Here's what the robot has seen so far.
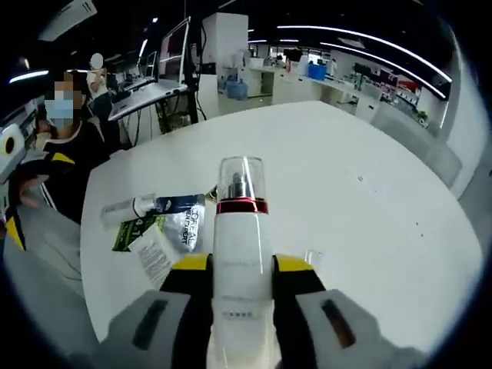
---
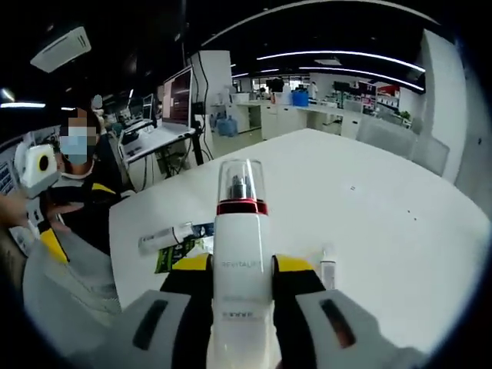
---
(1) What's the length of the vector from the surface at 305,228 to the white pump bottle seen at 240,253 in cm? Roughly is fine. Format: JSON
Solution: {"answer_cm": 24}
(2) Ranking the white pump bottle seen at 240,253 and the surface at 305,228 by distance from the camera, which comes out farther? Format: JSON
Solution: {"answer": "surface at 305,228"}
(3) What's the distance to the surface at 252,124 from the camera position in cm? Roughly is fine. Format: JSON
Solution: {"answer_cm": 388}
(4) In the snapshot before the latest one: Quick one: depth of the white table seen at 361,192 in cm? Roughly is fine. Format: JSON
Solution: {"answer_cm": 28}
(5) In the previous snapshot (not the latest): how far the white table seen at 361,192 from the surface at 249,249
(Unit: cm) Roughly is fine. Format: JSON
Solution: {"answer_cm": 31}
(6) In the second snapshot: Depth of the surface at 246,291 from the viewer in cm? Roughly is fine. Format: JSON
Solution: {"answer_cm": 8}
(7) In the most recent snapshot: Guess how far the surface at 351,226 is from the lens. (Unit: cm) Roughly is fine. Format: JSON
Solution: {"answer_cm": 28}
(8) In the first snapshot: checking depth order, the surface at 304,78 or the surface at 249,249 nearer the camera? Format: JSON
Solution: {"answer": "surface at 249,249"}
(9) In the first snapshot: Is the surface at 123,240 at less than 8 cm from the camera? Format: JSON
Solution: {"answer": false}
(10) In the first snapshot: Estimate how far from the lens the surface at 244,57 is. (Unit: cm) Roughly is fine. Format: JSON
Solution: {"answer_cm": 284}
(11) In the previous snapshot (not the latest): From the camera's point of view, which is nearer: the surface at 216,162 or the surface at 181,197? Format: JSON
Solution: {"answer": "surface at 181,197"}
